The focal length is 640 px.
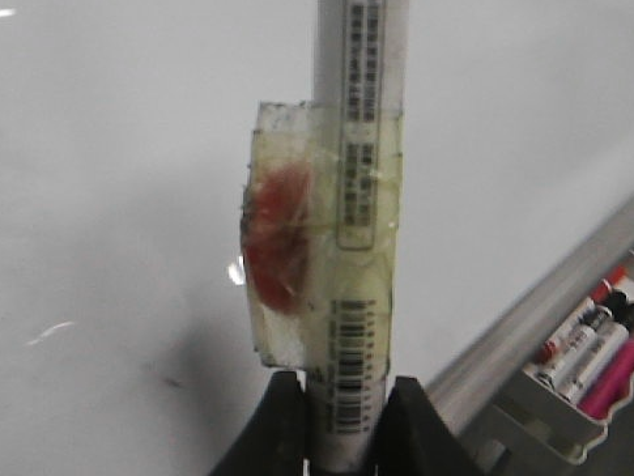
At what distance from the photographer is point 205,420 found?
15.3cm

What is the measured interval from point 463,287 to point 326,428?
5.02 inches

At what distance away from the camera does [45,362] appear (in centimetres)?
13.4

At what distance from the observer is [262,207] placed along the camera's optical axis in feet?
0.324

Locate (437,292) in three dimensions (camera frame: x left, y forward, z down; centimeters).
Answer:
(-4.0, 20.9, 1.8)

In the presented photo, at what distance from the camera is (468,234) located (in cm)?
22.5

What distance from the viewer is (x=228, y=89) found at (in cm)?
17.1

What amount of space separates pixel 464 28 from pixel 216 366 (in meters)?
0.161

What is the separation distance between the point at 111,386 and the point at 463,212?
134 millimetres

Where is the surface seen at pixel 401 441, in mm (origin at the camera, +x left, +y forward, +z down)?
(-12, 93, 30)

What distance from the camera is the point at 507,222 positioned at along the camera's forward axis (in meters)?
0.241

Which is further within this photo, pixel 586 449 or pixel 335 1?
pixel 586 449

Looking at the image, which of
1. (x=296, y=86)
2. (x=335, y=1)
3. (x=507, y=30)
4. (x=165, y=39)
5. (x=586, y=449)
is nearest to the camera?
(x=335, y=1)

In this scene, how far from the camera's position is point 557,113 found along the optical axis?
27.8cm

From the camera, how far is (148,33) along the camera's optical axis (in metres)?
0.160

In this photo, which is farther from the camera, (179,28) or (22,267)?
(179,28)

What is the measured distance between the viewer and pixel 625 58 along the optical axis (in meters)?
0.337

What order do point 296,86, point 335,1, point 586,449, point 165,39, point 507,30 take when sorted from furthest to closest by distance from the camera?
point 586,449 > point 507,30 > point 296,86 > point 165,39 > point 335,1

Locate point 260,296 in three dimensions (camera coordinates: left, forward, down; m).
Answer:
(0.009, 0.104, 0.009)

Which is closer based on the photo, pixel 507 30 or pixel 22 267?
pixel 22 267

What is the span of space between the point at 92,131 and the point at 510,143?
0.164 metres

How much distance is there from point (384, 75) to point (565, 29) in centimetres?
24.5
